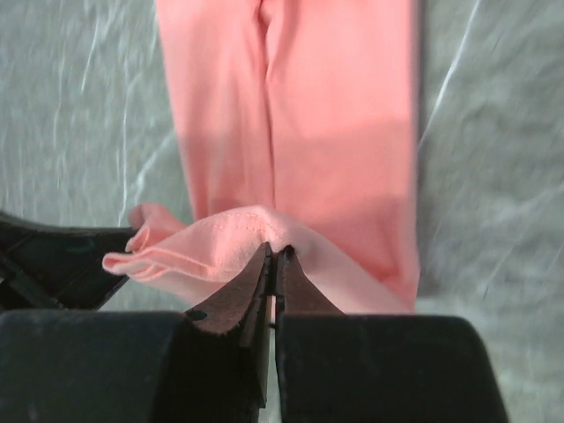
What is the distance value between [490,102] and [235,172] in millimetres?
192

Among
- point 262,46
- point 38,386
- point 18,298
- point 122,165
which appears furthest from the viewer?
point 122,165

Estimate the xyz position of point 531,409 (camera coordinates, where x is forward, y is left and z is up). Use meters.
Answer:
(0.223, -0.158, -0.130)

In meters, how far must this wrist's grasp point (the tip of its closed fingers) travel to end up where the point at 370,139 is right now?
0.123

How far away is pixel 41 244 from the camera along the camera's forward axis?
0.216 m

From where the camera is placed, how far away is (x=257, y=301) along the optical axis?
87 mm

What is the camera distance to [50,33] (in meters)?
0.398

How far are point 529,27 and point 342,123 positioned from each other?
11.5 centimetres

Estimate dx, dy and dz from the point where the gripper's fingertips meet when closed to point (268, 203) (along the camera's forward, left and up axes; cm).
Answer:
(13.7, 1.2, 2.4)

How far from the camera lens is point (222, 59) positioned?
27.5 cm

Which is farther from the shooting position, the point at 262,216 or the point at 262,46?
the point at 262,46

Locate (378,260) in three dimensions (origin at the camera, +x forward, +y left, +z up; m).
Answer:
(0.242, -0.063, -0.035)

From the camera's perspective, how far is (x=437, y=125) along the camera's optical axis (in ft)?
0.708

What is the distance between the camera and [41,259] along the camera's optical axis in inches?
8.52

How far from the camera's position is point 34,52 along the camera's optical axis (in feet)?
1.391

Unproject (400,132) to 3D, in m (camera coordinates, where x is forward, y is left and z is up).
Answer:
(0.222, -0.072, 0.049)

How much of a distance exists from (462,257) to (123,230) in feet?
0.769

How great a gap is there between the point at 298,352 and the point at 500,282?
23.0 cm

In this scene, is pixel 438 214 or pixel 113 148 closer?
pixel 438 214

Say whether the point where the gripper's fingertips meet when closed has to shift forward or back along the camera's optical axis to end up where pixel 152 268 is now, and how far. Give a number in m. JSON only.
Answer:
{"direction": "forward", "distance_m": 0.034}

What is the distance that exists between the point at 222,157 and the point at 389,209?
0.485 feet

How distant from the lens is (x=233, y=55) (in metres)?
0.268

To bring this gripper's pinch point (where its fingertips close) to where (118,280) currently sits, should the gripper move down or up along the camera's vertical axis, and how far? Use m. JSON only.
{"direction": "down", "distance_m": 0.031}

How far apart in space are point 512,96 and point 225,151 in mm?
208

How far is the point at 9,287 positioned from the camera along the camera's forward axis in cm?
20.2

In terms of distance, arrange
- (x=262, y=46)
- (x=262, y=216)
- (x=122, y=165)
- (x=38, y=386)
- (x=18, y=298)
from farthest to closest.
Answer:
1. (x=122, y=165)
2. (x=262, y=46)
3. (x=18, y=298)
4. (x=262, y=216)
5. (x=38, y=386)

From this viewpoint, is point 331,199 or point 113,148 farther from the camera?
point 113,148
